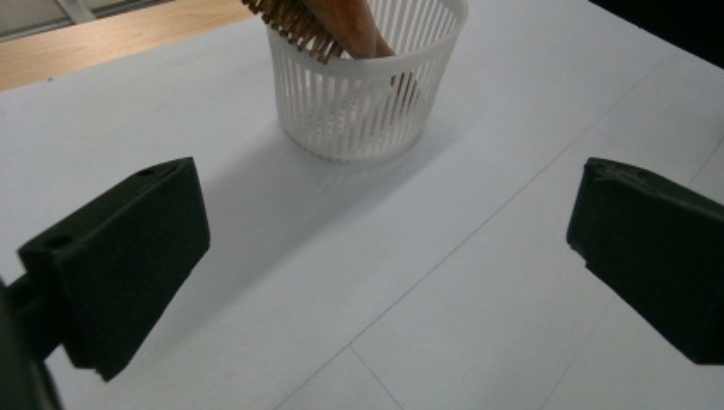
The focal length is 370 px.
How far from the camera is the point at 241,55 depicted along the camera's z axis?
1.101 ft

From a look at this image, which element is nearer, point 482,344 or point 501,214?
point 482,344

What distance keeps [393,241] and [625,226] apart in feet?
0.579

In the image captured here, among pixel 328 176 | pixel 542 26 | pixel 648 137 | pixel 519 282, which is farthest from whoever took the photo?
pixel 542 26

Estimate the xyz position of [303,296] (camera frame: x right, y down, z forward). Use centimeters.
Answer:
(-3.4, 5.3, 21.6)

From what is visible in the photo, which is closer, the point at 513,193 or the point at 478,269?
the point at 478,269

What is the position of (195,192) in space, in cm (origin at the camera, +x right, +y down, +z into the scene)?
(-3.7, -0.3, 8.3)

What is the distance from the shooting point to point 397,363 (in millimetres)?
202

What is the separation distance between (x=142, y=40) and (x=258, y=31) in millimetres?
111

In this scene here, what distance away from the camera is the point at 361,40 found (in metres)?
0.187

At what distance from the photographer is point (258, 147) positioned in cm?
27.6

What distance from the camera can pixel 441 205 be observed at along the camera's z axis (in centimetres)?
26.8

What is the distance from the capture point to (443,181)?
28.2 centimetres

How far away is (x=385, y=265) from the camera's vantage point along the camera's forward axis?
235 millimetres

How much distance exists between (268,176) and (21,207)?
0.147m

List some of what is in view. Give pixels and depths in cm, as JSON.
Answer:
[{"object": "basket", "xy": [367, 94], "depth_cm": 21.7}]

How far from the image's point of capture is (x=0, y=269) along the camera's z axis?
0.200 m

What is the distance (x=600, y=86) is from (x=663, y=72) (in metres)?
0.106
